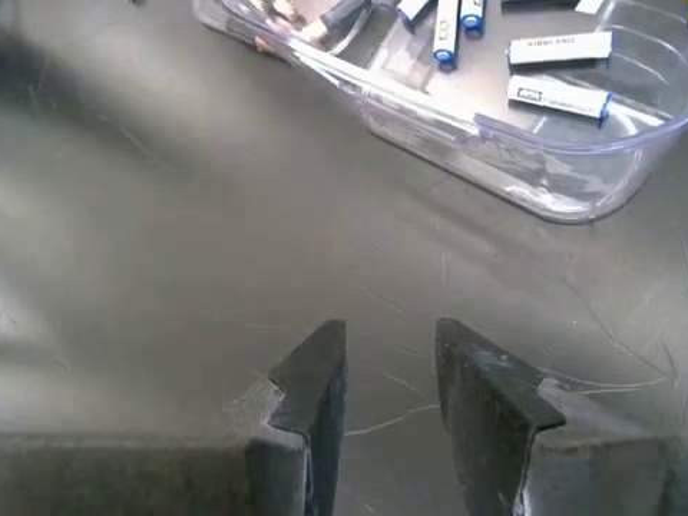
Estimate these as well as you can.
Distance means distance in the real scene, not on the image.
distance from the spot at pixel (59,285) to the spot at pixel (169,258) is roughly 108 mm
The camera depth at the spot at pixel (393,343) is 228 mm.
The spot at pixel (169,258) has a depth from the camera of 301 mm.
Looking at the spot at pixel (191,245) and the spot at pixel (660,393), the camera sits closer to the spot at pixel (660,393).
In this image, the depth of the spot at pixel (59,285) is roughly 343 mm.
